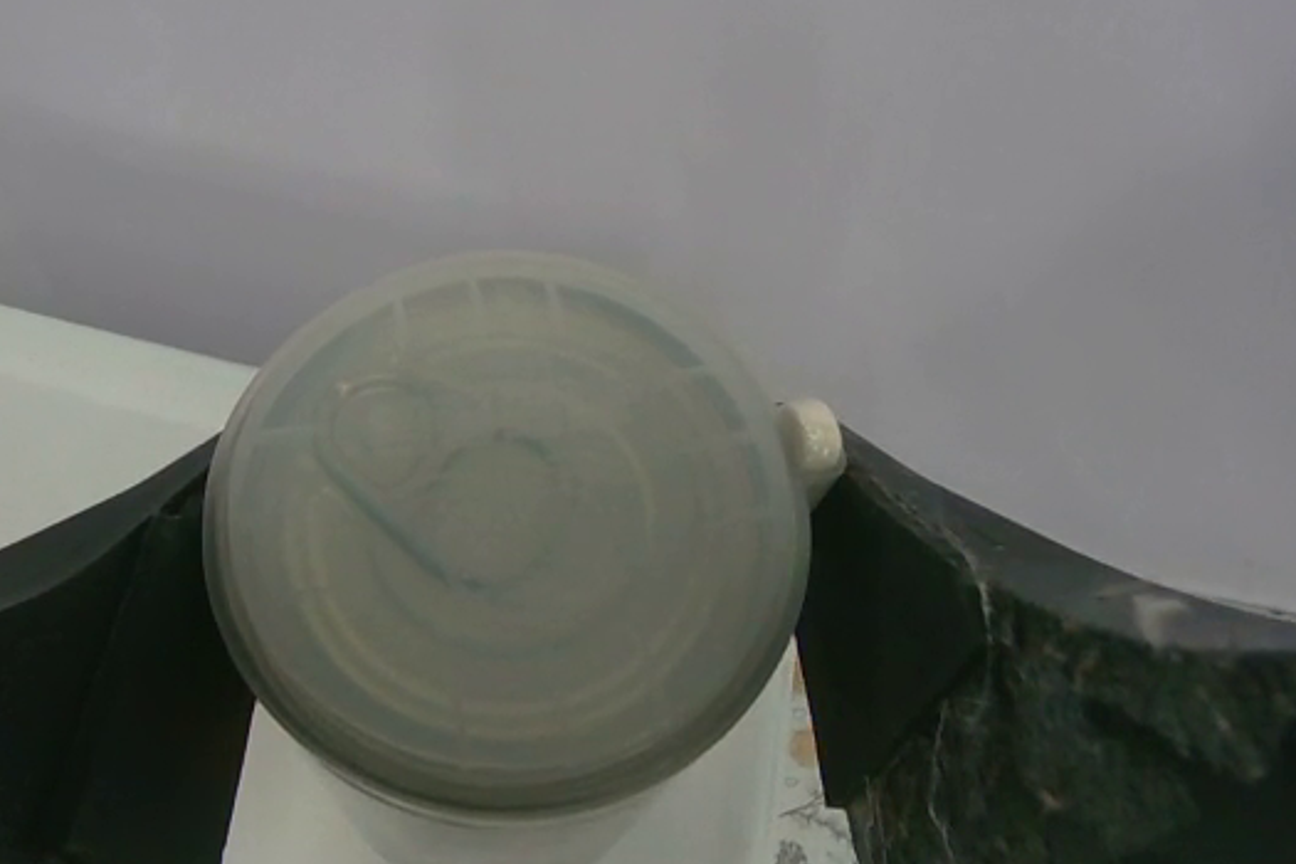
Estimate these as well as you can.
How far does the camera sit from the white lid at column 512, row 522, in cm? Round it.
9 centimetres.
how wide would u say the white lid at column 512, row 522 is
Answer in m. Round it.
0.06 metres.
